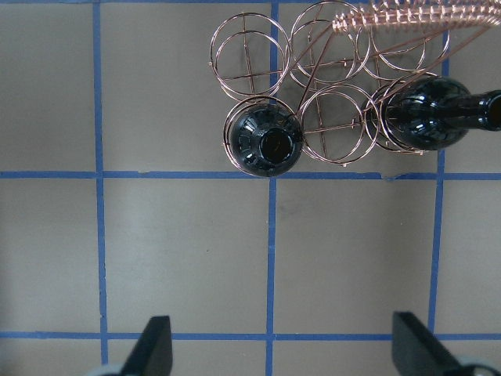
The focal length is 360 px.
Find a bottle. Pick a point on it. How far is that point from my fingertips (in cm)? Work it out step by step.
Where the fingertips would meet: at (279, 321), depth ≈ 16.0 cm
Bottle: at (267, 135), depth ≈ 25.2 cm
Forward = object depth − fingertip depth = 25.2 − 16.0 = 9.2 cm
Right of the fingertips ≈ -0.2 cm
Down from the fingertips ≈ -9.5 cm
Total distance = √(forward² + right² + down²) = √(9.2² + (-0.2)² + (-9.5)²) = 13.2 cm
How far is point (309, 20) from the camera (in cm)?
48.7
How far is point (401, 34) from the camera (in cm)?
49.1
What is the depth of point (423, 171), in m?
0.508
